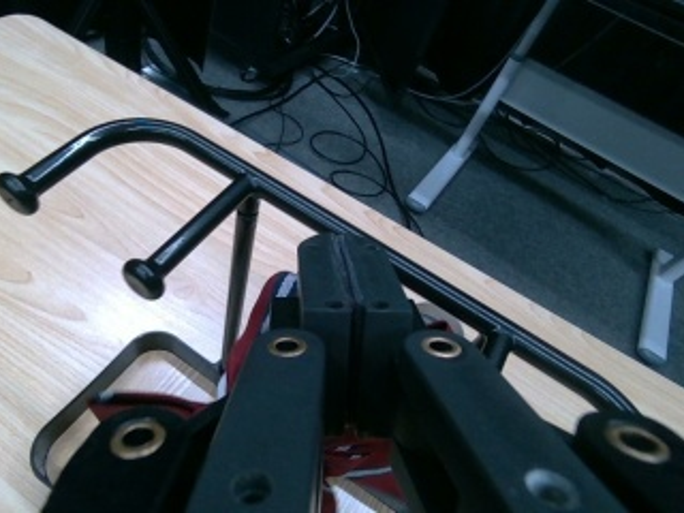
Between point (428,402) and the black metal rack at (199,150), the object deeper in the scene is the black metal rack at (199,150).
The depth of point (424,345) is 3.0 in.
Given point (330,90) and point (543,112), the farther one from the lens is point (330,90).
